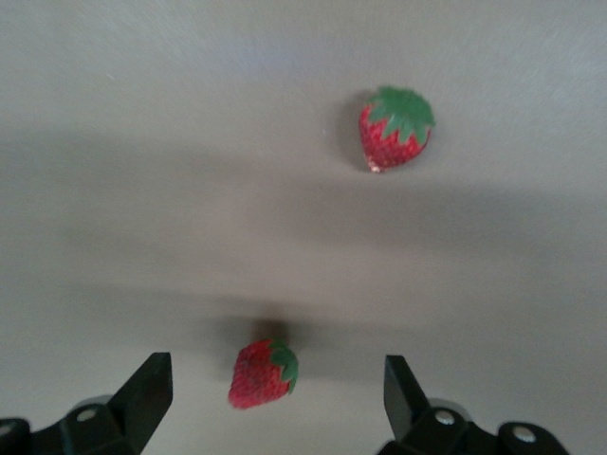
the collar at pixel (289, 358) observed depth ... no collar in view
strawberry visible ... yes
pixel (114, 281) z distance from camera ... 195 mm
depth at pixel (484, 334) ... 204 mm
